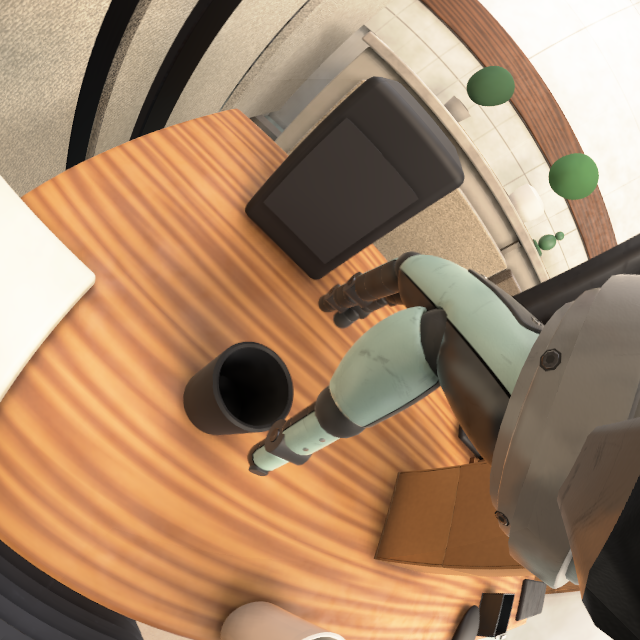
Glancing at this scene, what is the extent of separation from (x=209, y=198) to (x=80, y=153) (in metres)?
0.590

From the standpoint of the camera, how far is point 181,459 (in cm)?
20.4

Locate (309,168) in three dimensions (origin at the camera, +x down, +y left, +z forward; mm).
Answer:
(-147, 10, 273)

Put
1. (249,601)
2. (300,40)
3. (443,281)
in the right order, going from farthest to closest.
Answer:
1. (300,40)
2. (249,601)
3. (443,281)

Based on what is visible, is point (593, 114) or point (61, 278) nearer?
point (61, 278)

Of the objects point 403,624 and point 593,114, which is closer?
point 403,624

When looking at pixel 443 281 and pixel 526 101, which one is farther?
pixel 526 101

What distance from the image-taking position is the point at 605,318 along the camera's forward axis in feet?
0.102

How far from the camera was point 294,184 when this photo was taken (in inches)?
11.41

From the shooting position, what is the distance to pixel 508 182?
5.190 feet

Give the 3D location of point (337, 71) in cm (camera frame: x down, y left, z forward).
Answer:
(-164.2, -11.6, 156.4)

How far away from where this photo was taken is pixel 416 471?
0.336 m

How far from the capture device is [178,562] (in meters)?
0.163

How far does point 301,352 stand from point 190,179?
0.237m

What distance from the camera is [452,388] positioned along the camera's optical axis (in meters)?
0.064

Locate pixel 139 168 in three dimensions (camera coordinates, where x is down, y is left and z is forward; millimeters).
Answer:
(-164, 196, 265)

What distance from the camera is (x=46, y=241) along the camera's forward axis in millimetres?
169

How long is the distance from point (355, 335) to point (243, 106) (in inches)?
50.71

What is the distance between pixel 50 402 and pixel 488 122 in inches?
83.76

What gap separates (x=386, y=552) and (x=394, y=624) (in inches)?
5.21

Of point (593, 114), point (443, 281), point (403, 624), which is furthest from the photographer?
point (593, 114)

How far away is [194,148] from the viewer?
329 mm

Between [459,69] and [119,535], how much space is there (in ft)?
7.078
